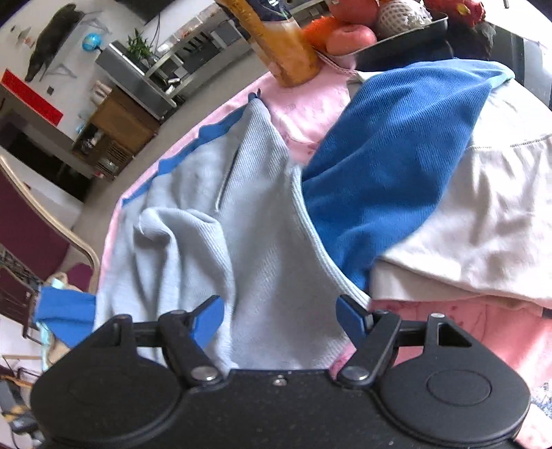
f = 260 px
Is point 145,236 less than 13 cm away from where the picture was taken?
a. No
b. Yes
a.

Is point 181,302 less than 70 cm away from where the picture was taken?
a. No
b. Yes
b.

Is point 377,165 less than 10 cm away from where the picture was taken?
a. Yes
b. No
b.

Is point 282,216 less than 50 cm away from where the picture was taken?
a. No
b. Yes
b.

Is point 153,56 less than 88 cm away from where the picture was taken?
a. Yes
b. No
b.

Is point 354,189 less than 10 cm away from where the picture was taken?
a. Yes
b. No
b.

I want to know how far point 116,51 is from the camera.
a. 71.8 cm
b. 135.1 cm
b.

